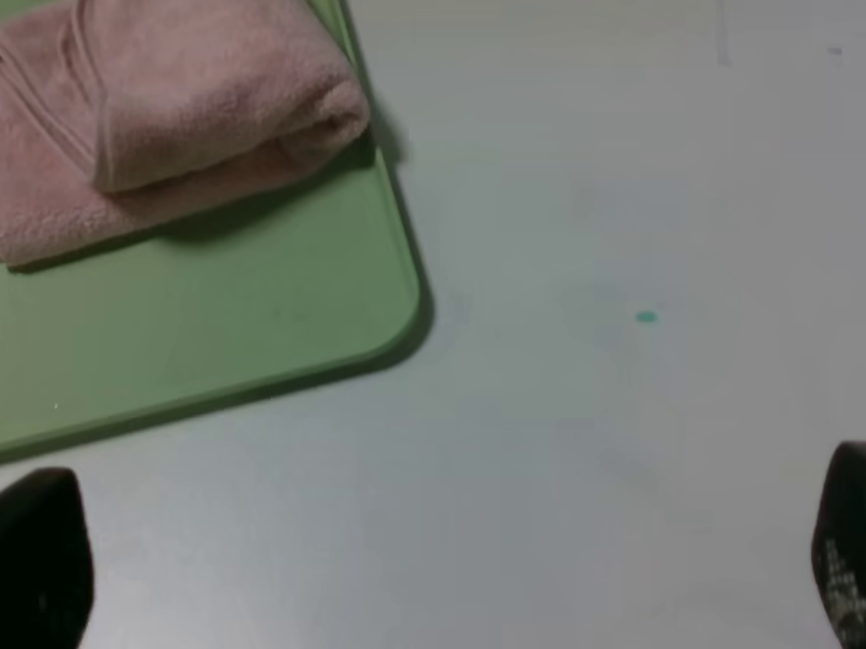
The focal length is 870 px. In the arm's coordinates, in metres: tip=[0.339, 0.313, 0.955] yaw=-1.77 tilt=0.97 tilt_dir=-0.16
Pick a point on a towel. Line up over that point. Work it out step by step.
Towel: pixel (182, 88)
Where the gripper would land: below the image
Offset right in the image ≈ -0.118 m
Offset up in the image ≈ 0.261 m
Image right, in the arm's axes = (cos(yaw), sin(yaw)) = (cos(-1.77), sin(-1.77)) = (-0.198, -0.980)
Image up, in the arm's axes = (-sin(yaw), cos(yaw)) = (0.980, -0.198)
Move = offset right × image right + offset up × image up = -0.118 × (-0.198, -0.980) + 0.261 × (0.980, -0.198) = (0.279, 0.064) m
Target = tip + move = (0.339, 0.313) + (0.279, 0.064) = (0.618, 0.377) m
Distance to move = √(0.279² + 0.064²) = 0.286 m
Lined up to begin with (within 0.02 m)? 0.286 ≥ 0.02, so no
